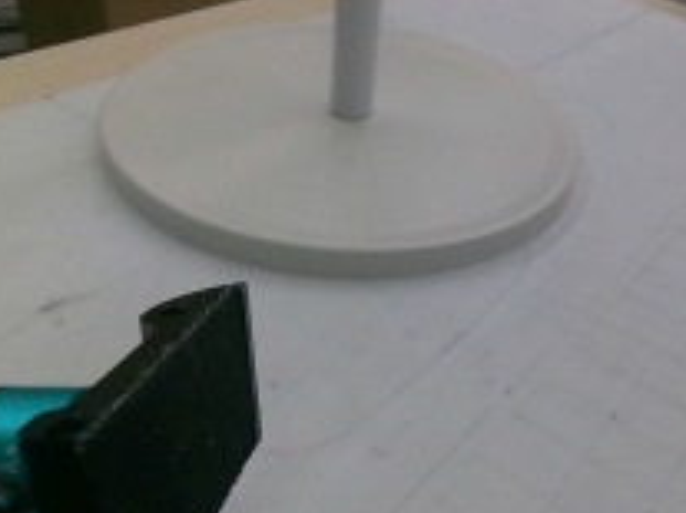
Where along the depth axis is pixel <455, 471>, counting from the camera? I need it in inches. Answer: It's roughly 7.7 in from the lens.
Pixel <266, 385> is how far from the camera? I need it in inches. Answer: The camera is 8.6 in from pixel <266, 385>.
Which is nearer in depth, pixel <97, 481> or pixel <94, 100>? Answer: Pixel <97, 481>, I think.
Which of these is closer to the viewer: pixel <316, 91> or pixel <243, 200>? Answer: Pixel <243, 200> is the nearer one.
what is distance of pixel <671, 77> to the camera
I need it in inches. Answer: It's about 16.6 in away.
